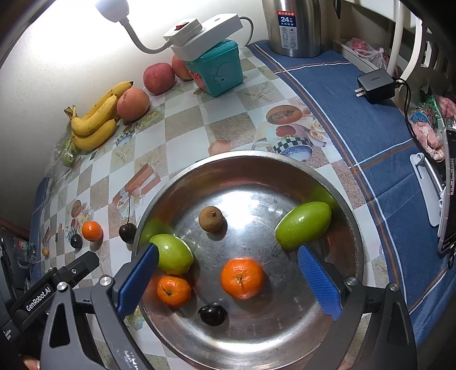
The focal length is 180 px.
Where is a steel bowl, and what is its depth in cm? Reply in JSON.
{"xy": [273, 329], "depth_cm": 13.7}
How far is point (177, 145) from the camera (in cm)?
24.6
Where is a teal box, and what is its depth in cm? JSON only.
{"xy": [217, 71], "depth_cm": 22.3}
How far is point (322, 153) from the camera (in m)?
0.188
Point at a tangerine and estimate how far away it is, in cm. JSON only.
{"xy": [242, 275], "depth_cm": 13.6}
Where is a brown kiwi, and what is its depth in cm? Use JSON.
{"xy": [211, 217], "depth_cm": 17.4}
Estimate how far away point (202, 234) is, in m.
0.193
